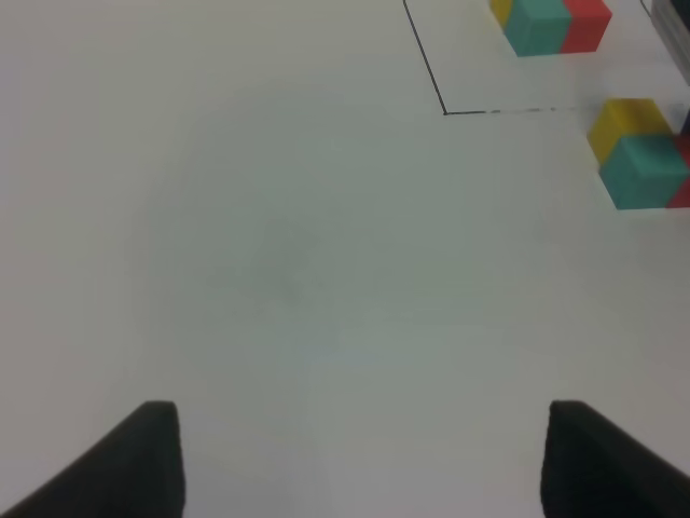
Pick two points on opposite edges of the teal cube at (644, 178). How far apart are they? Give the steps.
Physical size ≈ 5.1 cm
Endpoints: (643, 136), (646, 208)
Apparent size = √((646 − 643)² + (208 − 136)²) = 72 px
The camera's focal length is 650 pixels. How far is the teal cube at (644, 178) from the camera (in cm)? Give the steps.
Depth = focal length × physical size ÷ apparent size = 650 × 5.1 ÷ 72 = 46.0 cm
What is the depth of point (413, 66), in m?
0.564
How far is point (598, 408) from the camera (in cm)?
38.2
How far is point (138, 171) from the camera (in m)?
0.461
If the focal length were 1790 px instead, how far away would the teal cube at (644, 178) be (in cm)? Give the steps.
Depth = focal length × physical size ÷ apparent size = 1790 × 5.1 ÷ 72 = 126.8 cm
